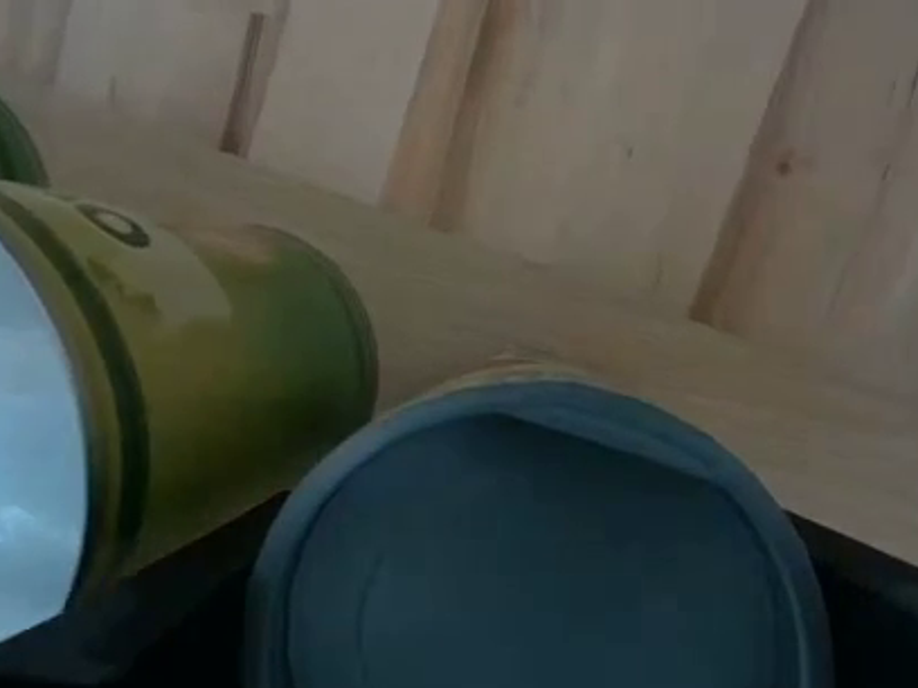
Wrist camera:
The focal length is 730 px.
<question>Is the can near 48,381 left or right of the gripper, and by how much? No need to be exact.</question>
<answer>About 2 inches left.</answer>
